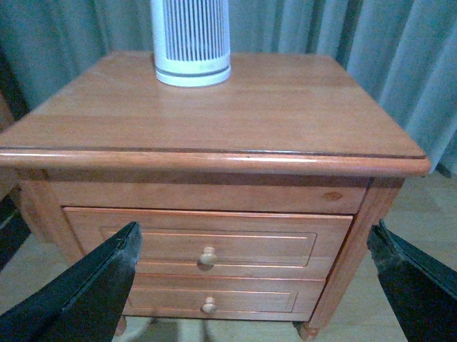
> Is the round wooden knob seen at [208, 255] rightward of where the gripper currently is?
No
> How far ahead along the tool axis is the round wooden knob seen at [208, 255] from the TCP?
20.9 cm
